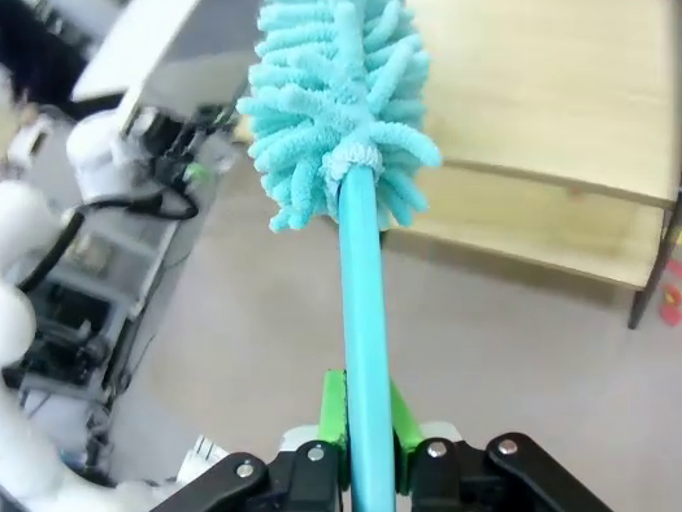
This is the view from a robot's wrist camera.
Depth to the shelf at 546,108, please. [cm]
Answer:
30.7 cm
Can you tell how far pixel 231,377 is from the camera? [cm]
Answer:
83.2 cm
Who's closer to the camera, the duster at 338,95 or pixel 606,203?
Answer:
the duster at 338,95
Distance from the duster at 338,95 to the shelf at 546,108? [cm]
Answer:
22.3 cm
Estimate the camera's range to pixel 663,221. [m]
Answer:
0.388 m
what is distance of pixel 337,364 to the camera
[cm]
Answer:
72.3 cm
